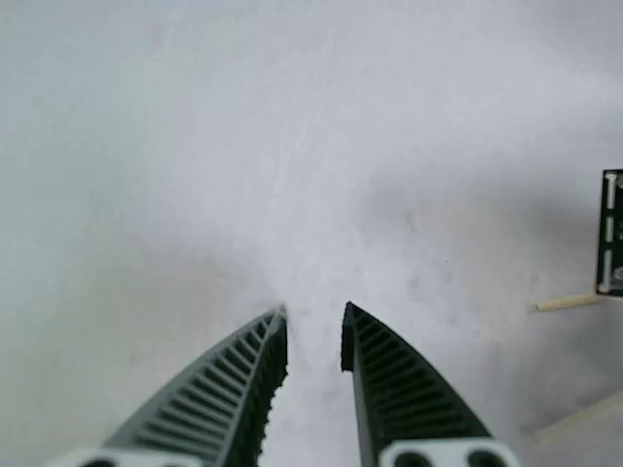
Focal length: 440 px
What's the distance to point column 394, row 189 from the camera position? Answer in a sentence.

From the viewpoint of this photo, point column 394, row 189 is 208 mm away.

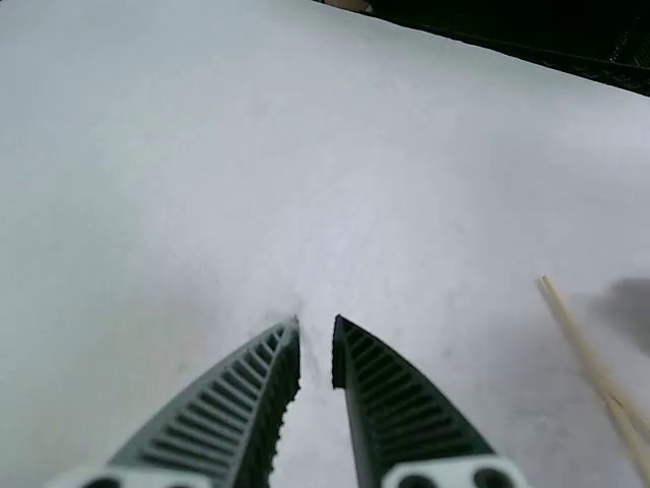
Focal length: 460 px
What's the distance to point column 571, row 192 from the camera position? Answer in a sentence.

From the viewpoint of this photo, point column 571, row 192 is 289 mm away.

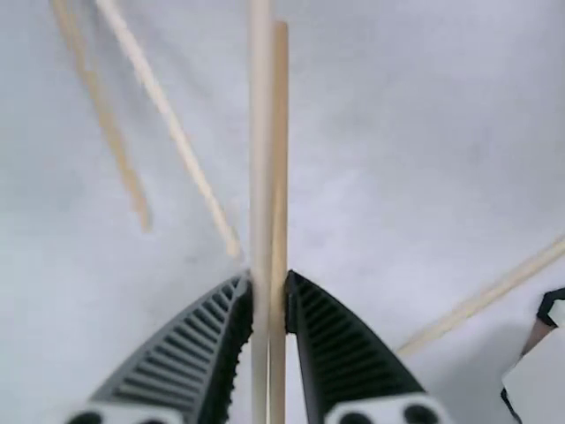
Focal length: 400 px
What's the distance to point column 543, row 167 from the camera position? Answer in a sentence.

From the viewpoint of this photo, point column 543, row 167 is 181 mm away.

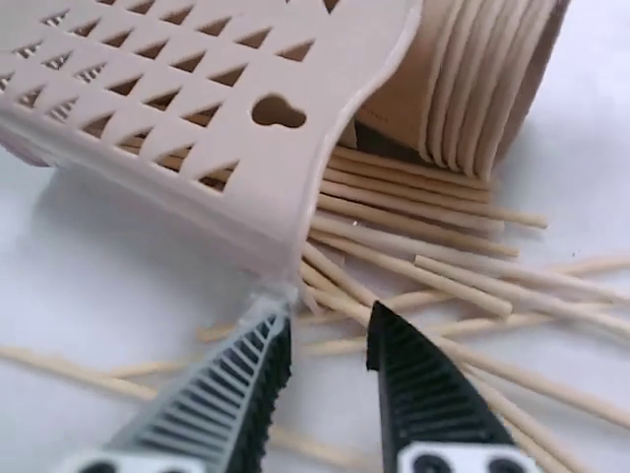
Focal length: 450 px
What's the distance to point column 123, row 91 from the camera position? Answer in a sentence.

From the viewpoint of this photo, point column 123, row 91 is 137 mm away.

